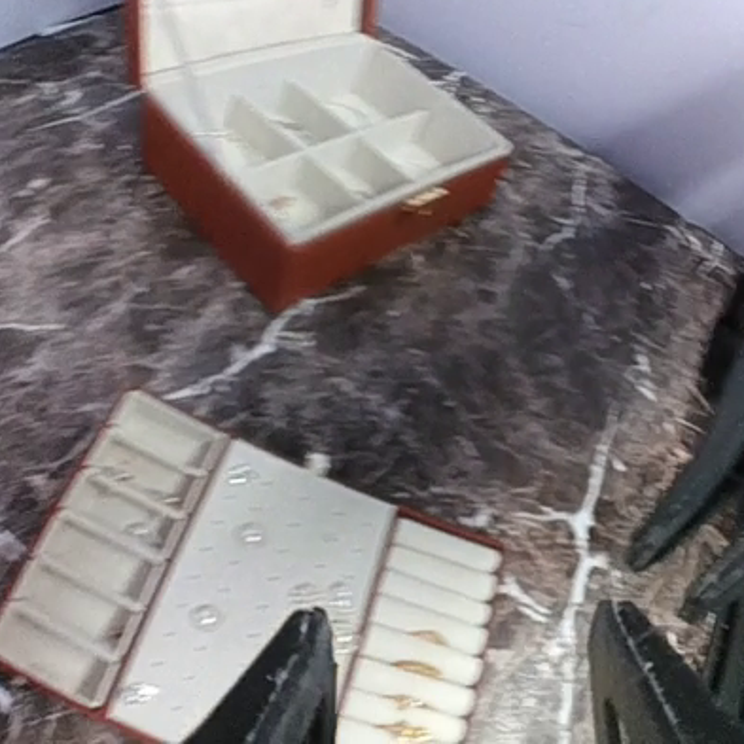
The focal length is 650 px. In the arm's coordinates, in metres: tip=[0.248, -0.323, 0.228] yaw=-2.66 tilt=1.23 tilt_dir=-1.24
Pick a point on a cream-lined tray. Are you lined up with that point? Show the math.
Cream-lined tray: at (186, 540)
Spot straight below the gripper: (275, 734)
Error right in the picture ≈ -0.052 m
Error up in the picture ≈ 0.079 m
Picture right, in the arm's axes = (cos(yaw), sin(yaw)) = (cos(-2.66), sin(-2.66)) = (-0.886, -0.463)
Picture up, in the arm's axes = (-sin(yaw), cos(yaw)) = (0.463, -0.886)
Move = error right × picture right + error up × picture up = -0.052 × (-0.886, -0.463) + 0.079 × (0.463, -0.886) = (0.083, -0.046) m
New position = tip + move = (0.248, -0.323) + (0.083, -0.046) = (0.331, -0.369) m
Length of the move = √(0.083² + (-0.046)²) = 0.095 m
Lined up (within 0.02 m)? 0.095 ≥ 0.02, so no
